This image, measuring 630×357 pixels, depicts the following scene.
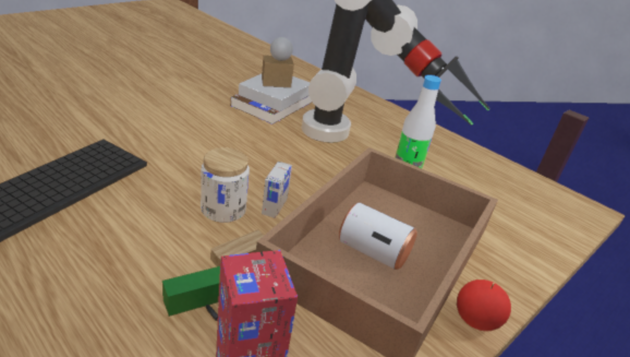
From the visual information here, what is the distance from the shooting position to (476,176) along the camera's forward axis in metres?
1.12

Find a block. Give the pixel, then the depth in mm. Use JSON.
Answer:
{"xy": [191, 290], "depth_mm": 671}

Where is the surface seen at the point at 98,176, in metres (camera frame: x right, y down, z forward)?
(-0.404, -0.004, 0.893)

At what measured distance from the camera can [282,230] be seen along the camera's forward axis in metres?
0.76

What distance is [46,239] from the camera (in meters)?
0.76

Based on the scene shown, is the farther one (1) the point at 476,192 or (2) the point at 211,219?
(1) the point at 476,192

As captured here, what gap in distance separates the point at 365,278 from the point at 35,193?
0.58 metres

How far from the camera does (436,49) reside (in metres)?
1.08

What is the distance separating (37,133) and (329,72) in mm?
643

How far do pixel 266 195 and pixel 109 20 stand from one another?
1.18 metres

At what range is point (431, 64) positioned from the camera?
3.527 ft

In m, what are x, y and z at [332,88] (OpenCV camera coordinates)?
(0.039, -0.197, 1.088)

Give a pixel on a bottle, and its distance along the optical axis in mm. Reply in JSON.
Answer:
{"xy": [419, 126], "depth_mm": 965}

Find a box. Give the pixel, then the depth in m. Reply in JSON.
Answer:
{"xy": [274, 94], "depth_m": 1.203}

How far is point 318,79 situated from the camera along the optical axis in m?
1.09

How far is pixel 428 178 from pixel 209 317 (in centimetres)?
49.3

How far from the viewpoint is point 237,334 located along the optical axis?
0.49 meters

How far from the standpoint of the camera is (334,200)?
0.92 metres

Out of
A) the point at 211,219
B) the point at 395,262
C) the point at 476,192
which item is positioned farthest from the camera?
the point at 476,192

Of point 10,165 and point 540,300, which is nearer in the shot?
point 540,300
